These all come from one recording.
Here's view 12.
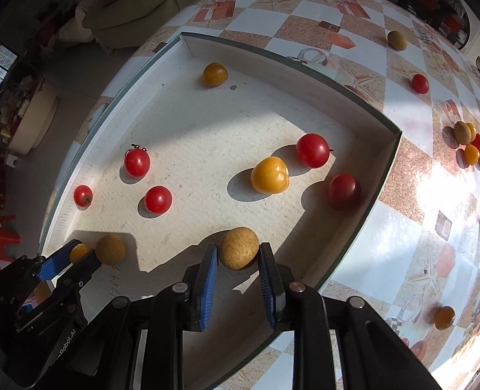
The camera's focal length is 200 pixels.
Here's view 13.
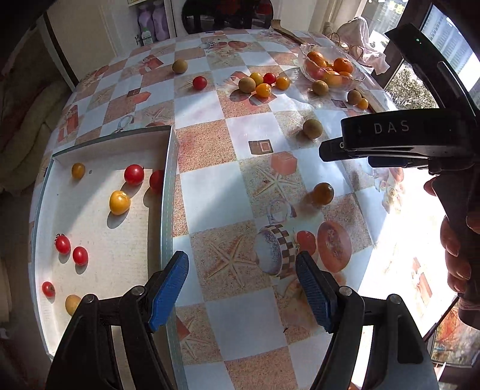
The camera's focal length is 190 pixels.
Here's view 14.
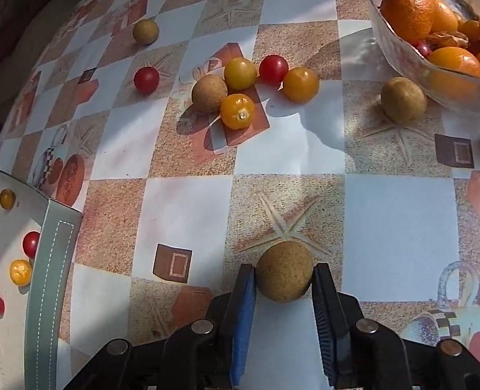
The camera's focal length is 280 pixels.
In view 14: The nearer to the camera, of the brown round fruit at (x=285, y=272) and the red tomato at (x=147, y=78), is the brown round fruit.
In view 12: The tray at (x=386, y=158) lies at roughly 103 millimetres from the camera.
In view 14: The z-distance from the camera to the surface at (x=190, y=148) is 184 millimetres.
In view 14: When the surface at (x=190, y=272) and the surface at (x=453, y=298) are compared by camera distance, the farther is the surface at (x=190, y=272).
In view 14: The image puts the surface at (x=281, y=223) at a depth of 148 millimetres.
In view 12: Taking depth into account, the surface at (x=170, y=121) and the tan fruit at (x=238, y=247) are 124 millimetres apart.
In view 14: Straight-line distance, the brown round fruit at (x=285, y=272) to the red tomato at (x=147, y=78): 181 millimetres.
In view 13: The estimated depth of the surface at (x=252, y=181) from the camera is 191 millimetres.
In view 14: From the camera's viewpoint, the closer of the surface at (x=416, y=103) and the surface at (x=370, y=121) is the surface at (x=416, y=103).
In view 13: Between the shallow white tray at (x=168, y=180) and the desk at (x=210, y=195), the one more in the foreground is the shallow white tray.
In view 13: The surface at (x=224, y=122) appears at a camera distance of 216 millimetres.
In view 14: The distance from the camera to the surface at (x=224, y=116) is 166 millimetres.
